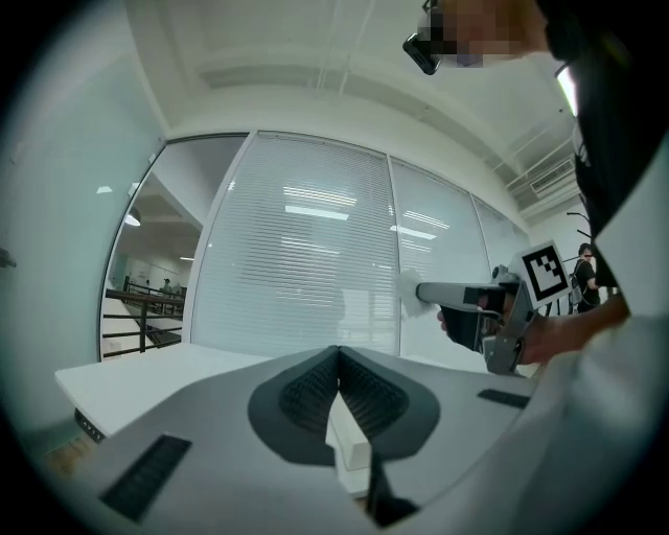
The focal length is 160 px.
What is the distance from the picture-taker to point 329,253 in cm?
81.1

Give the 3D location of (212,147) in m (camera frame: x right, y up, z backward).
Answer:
(-1.071, 1.046, -0.966)

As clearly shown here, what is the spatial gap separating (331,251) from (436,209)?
3.057 feet

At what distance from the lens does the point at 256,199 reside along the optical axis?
0.80 meters

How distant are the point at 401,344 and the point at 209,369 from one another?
863 mm

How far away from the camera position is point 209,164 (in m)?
1.16

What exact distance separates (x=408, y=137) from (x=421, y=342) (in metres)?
1.86

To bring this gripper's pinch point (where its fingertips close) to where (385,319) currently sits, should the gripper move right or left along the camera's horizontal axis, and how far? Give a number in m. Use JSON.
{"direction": "right", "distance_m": 0.253}

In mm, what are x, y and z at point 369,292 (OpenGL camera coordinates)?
(177, -128, -804)

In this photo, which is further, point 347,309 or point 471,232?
point 471,232

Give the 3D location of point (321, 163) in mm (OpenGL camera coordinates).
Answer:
(-95, 701, -946)

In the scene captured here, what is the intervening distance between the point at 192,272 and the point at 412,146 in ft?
6.51

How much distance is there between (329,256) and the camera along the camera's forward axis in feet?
2.65

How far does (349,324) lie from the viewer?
74.6 centimetres

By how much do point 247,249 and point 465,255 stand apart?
150.3 centimetres

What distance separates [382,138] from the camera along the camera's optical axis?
1148mm

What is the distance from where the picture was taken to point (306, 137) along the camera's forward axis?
96.9 cm

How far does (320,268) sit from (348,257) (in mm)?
160

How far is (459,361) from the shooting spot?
81.8cm

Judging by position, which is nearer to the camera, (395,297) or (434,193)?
(395,297)

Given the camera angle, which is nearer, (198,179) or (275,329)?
(275,329)

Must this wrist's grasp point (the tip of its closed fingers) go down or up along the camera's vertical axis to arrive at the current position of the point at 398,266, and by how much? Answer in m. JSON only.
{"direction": "up", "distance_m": 0.056}

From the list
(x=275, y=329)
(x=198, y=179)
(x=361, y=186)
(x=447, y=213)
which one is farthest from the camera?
(x=198, y=179)

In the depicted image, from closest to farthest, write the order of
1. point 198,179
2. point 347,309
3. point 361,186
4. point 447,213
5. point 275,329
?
point 275,329, point 347,309, point 361,186, point 447,213, point 198,179

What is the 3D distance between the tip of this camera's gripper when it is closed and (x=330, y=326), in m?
0.66

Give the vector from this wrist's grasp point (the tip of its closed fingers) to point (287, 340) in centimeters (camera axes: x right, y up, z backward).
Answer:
(-22.7, -28.2, -56.3)

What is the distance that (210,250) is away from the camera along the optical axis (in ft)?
2.23
